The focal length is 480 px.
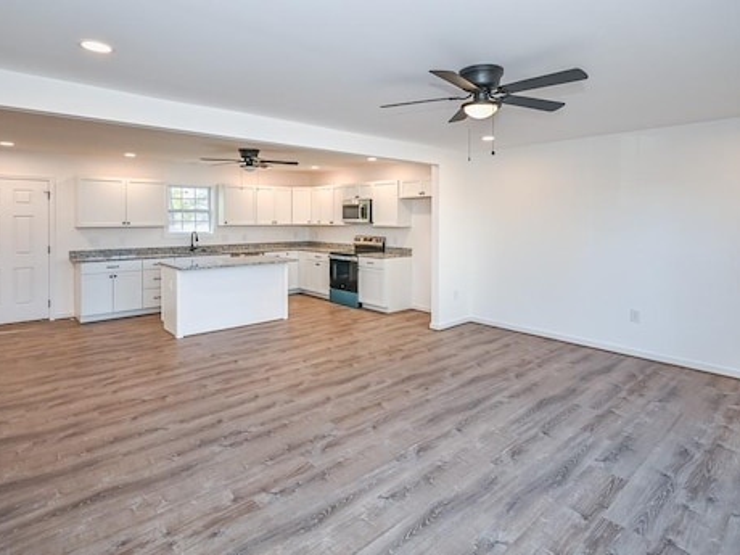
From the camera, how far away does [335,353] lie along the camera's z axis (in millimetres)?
5401

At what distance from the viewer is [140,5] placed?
88.3 inches

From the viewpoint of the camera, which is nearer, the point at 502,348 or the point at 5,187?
the point at 502,348

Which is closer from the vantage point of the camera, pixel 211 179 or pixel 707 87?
pixel 707 87

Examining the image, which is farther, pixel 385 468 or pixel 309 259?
pixel 309 259

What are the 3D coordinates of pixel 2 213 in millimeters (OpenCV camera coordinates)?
(-5016, -879, 6607)

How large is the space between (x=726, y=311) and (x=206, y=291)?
586cm

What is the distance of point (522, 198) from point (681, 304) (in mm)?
2249

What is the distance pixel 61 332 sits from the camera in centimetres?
631

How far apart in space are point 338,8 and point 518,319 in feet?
16.6

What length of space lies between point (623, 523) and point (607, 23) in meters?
2.51

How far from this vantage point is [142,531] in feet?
7.68

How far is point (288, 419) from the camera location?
143 inches

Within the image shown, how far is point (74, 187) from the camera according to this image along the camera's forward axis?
23.2 feet

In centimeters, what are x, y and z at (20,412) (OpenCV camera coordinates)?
(-270, 104, 373)

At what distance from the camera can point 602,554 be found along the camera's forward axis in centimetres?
218

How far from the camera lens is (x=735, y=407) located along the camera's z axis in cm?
387

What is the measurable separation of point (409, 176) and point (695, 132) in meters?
3.95

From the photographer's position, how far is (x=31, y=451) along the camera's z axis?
3.13 meters

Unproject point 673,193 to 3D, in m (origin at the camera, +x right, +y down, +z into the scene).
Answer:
(3.13, -0.86, 4.89)

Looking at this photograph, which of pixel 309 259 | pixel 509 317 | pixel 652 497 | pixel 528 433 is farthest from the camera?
pixel 309 259

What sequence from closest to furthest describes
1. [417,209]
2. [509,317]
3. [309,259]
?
[509,317], [417,209], [309,259]

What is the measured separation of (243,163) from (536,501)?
217 inches
